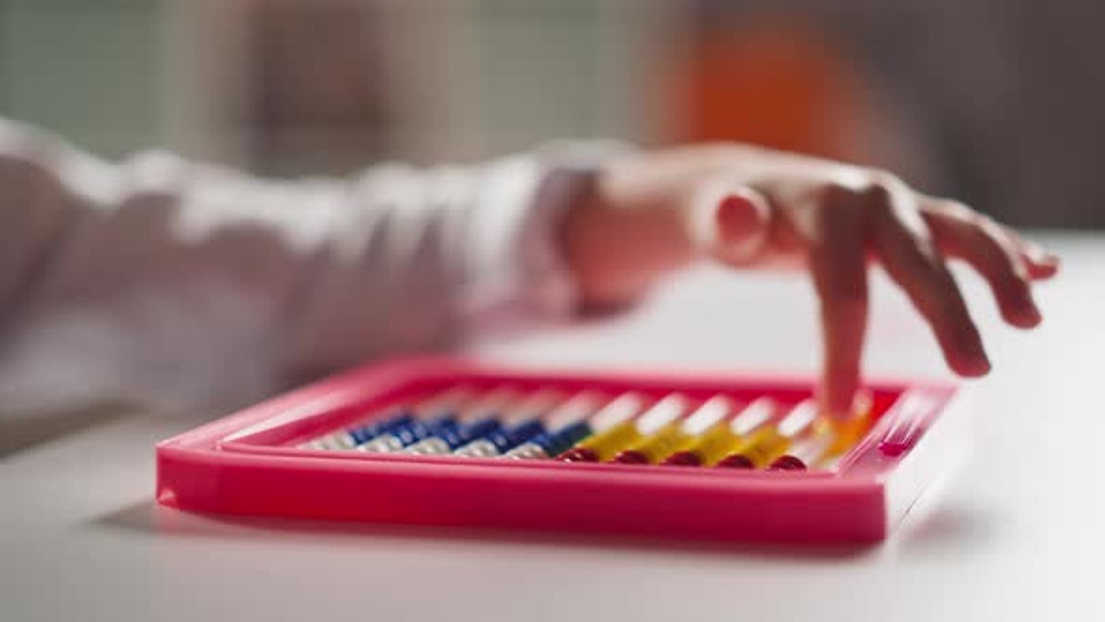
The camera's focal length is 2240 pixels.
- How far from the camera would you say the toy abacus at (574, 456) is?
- roughly 0.560 meters
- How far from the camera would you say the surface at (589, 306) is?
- roughly 0.790 meters
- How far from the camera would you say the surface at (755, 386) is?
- roughly 0.662 meters
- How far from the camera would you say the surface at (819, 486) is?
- roughly 0.515 meters
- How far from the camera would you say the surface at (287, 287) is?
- roughly 0.787 meters
